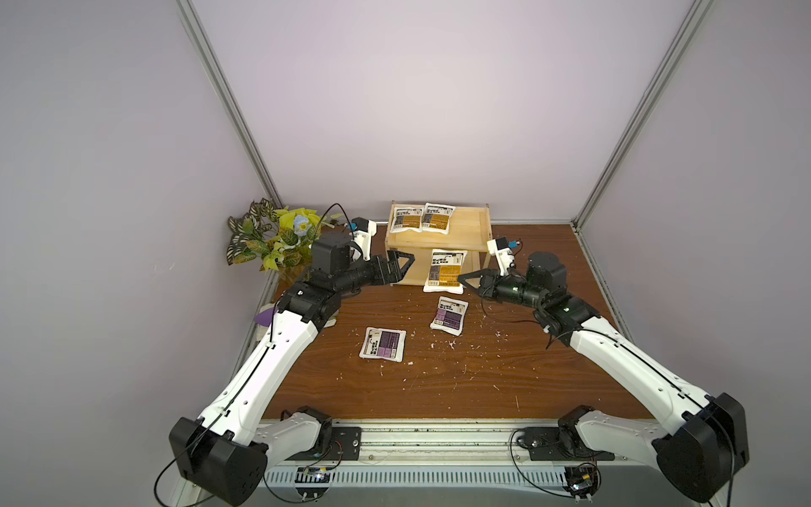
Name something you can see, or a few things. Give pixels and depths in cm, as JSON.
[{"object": "yellow coffee bag", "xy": [406, 218], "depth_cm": 93.3}, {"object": "yellow coffee bag", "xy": [436, 217], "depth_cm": 93.0}]
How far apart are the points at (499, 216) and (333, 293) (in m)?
0.917
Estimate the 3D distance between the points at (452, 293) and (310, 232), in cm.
44.6
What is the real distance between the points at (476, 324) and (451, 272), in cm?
29.7
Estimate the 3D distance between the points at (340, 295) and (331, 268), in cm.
5.5
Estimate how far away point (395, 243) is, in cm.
90.1
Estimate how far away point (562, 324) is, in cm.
55.0
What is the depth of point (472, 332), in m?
0.940
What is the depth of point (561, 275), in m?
0.566
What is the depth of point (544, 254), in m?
0.602
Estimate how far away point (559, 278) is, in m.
0.564
